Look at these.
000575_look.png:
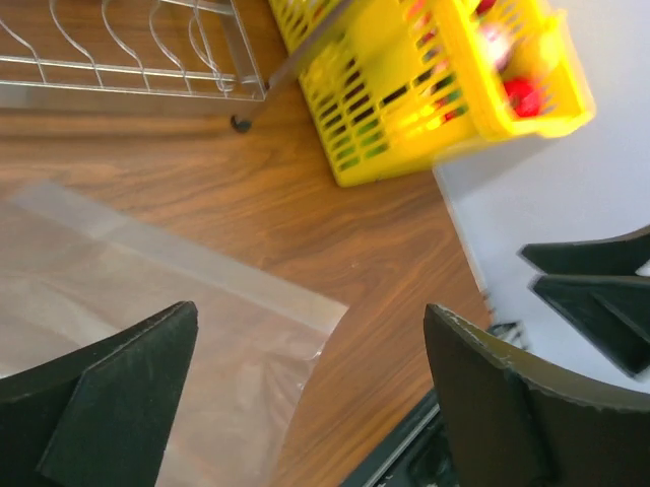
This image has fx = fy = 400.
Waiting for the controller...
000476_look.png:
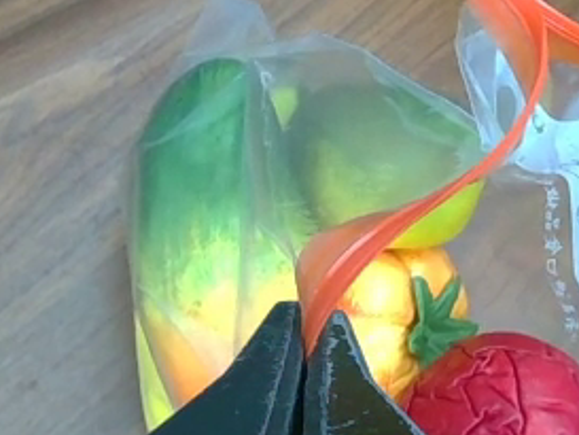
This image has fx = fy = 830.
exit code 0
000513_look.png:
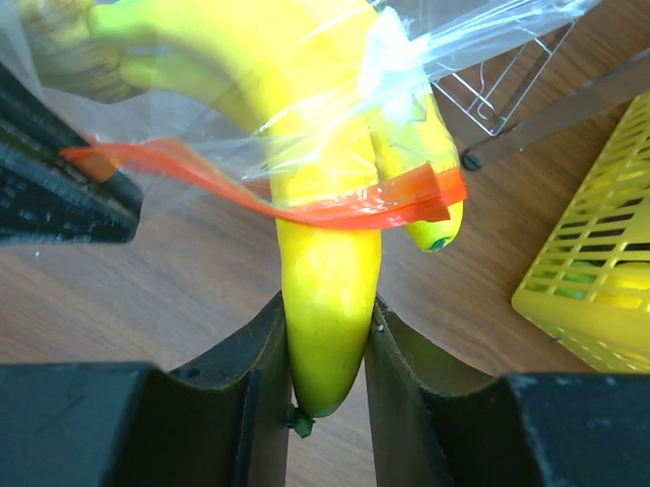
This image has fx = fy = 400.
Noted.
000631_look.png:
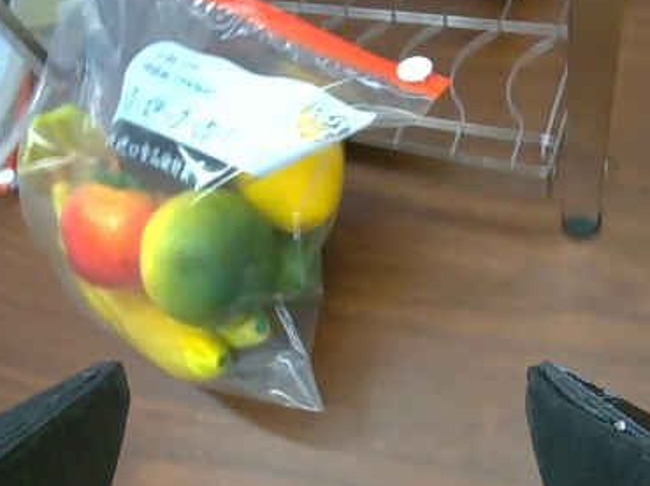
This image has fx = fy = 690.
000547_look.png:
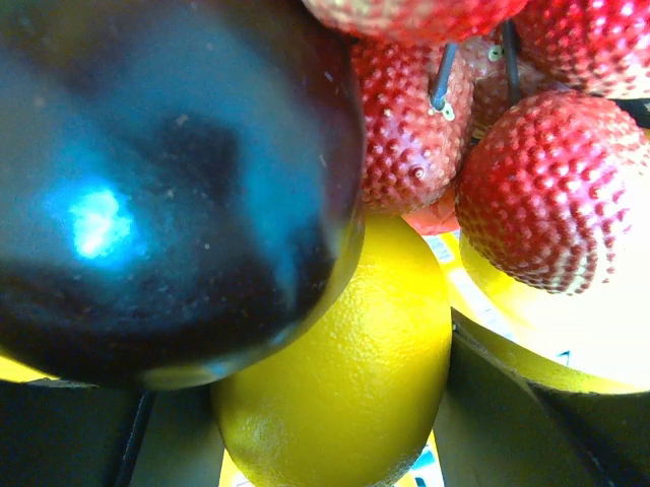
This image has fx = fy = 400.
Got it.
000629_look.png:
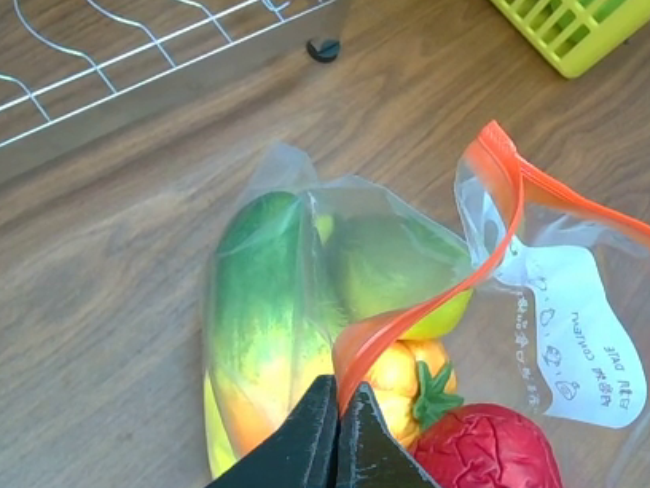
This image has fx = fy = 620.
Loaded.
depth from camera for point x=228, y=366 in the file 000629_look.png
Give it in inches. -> 11.1 inches
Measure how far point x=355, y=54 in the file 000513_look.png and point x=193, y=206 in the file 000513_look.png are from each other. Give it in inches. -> 10.9 inches
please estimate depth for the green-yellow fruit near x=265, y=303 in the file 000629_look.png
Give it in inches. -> 11.2 inches
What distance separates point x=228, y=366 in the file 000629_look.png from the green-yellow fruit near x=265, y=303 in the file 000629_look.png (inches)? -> 1.3 inches
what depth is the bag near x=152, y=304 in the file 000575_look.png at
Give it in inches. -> 13.7 inches
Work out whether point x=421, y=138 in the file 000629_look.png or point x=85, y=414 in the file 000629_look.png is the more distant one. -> Point x=421, y=138 in the file 000629_look.png
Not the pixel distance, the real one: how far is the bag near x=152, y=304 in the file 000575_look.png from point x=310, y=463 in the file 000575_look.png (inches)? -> 9.0 inches
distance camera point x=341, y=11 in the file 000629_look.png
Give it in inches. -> 16.4 inches
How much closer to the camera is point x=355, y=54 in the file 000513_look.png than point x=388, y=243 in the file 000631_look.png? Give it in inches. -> 13.9 inches
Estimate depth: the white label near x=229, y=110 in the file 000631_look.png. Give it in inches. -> 13.6 inches
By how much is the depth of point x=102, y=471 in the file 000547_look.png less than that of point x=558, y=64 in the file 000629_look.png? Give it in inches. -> 16.5 inches
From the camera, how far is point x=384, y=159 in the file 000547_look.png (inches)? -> 2.8 inches
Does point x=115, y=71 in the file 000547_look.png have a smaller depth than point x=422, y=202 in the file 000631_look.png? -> Yes
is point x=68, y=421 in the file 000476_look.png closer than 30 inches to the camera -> Yes
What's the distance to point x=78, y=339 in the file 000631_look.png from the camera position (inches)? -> 20.0 inches
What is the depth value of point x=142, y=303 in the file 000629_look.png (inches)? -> 14.7 inches
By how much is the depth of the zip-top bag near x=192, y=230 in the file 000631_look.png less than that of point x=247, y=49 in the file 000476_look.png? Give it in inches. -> 2.7 inches
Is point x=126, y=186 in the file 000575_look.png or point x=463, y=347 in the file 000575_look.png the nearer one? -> Point x=463, y=347 in the file 000575_look.png
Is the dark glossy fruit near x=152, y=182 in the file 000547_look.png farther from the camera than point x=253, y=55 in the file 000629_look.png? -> No
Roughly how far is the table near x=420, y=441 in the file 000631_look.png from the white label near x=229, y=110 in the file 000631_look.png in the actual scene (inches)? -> 8.6 inches
